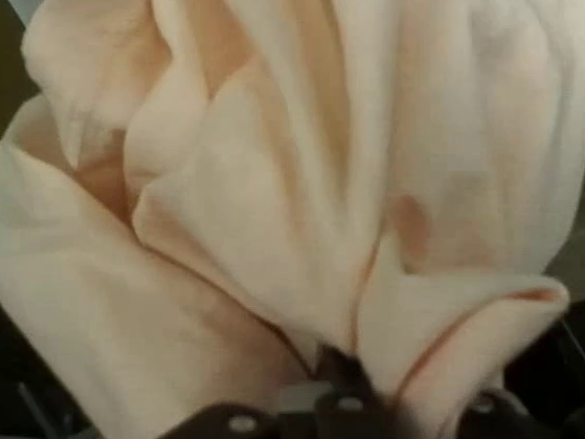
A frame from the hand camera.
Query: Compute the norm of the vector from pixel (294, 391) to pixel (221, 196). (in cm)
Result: 3.9 centimeters
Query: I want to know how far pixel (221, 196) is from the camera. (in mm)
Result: 144 millimeters
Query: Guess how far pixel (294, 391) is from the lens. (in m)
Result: 0.132 meters
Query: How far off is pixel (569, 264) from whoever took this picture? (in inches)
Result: 45.9 inches
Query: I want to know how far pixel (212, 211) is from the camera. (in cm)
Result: 14.4 centimeters
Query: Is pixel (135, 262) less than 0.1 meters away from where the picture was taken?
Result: No
